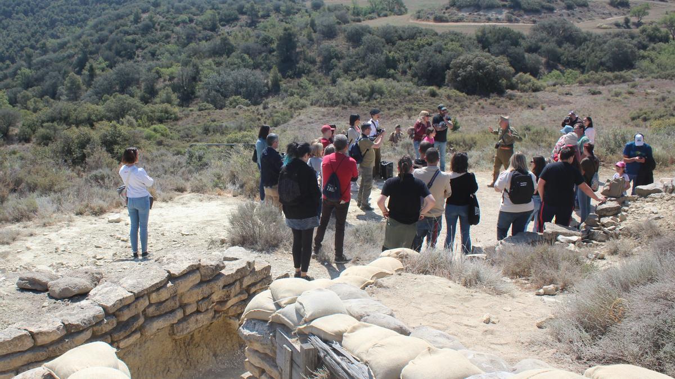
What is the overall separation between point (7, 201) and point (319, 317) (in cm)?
828

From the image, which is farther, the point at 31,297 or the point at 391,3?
the point at 391,3

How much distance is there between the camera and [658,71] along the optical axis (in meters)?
39.5

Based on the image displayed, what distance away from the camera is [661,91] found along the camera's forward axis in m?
32.3

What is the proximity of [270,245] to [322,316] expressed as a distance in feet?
13.0

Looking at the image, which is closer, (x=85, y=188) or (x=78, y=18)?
(x=85, y=188)

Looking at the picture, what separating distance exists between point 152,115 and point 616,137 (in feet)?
107

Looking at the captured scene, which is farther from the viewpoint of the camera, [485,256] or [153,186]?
[153,186]

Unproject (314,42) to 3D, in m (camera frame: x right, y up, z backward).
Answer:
(-2.54, 16.02, -56.56)

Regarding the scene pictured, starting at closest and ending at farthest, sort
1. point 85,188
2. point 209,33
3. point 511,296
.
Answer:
point 511,296 < point 85,188 < point 209,33

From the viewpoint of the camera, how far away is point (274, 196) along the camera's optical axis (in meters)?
8.09

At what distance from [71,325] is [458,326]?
3.32 m

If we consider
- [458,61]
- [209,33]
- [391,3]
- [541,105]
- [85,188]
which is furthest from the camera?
[391,3]

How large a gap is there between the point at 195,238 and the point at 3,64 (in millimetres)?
66041

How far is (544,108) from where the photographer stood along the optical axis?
31969 mm

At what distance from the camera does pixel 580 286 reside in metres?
4.59

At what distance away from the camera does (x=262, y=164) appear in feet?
25.3

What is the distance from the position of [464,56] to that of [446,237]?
37.7m

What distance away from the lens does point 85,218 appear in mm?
8766

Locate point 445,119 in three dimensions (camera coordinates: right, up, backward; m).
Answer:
(2.35, 1.51, -11.27)

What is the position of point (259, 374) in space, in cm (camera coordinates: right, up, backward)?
(-68, -160, -450)

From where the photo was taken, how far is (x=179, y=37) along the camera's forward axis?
63.6 meters

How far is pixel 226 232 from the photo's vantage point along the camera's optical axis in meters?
8.23
